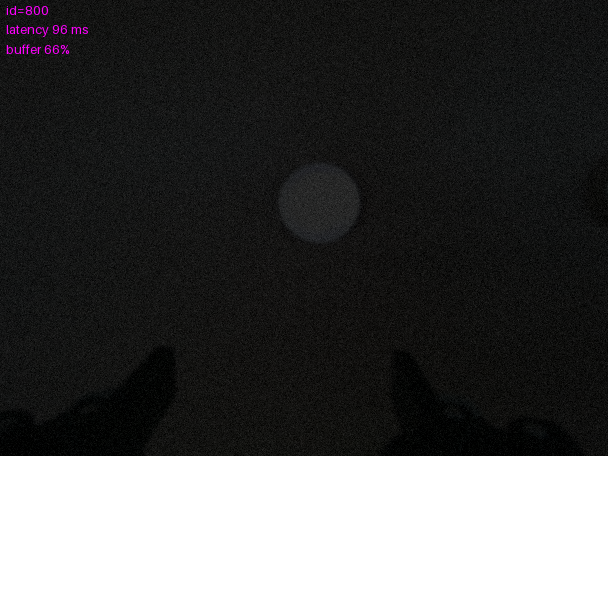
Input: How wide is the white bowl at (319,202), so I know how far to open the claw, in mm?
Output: 128 mm
